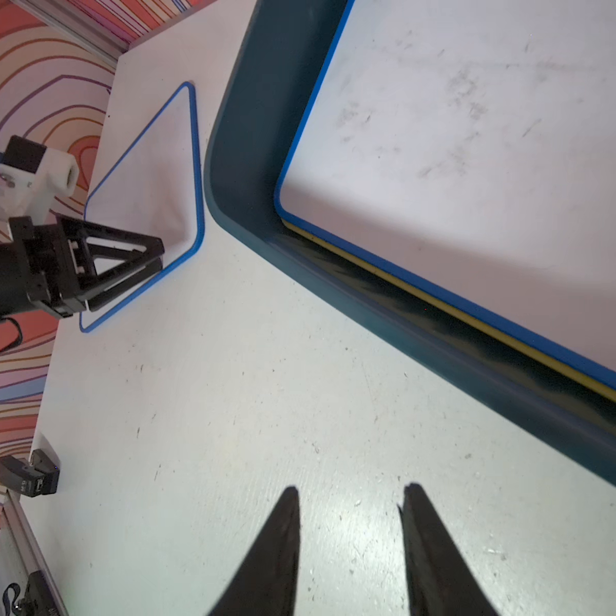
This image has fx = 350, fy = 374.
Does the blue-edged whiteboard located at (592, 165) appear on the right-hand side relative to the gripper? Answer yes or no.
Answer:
yes
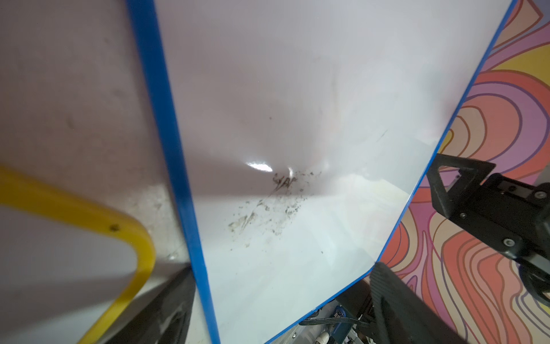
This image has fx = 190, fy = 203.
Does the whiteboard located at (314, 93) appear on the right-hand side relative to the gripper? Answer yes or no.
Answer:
yes
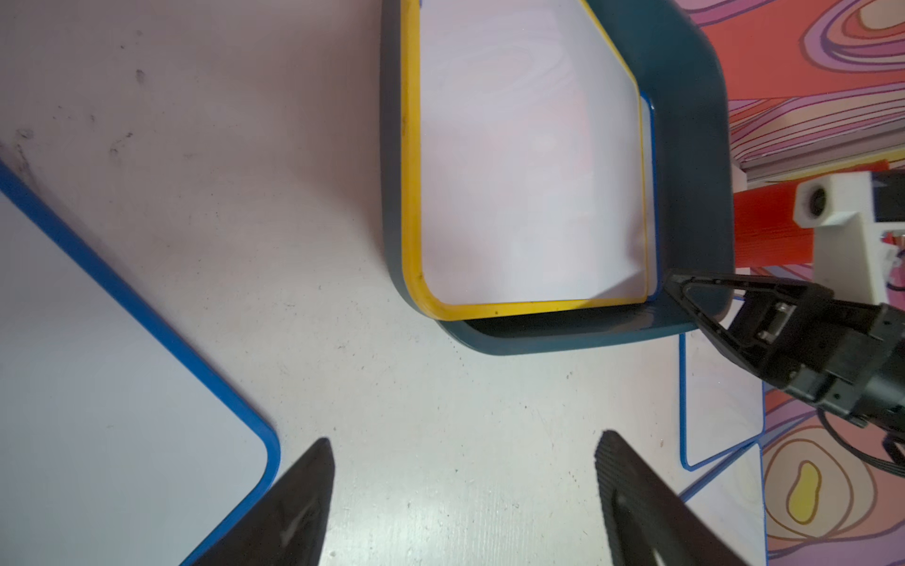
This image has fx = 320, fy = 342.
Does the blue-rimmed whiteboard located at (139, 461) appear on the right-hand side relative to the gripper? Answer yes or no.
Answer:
no
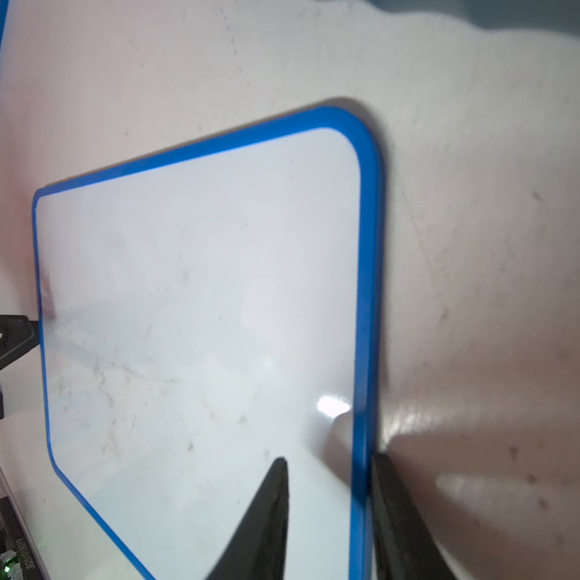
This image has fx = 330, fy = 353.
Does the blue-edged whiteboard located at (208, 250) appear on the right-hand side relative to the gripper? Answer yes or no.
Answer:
no
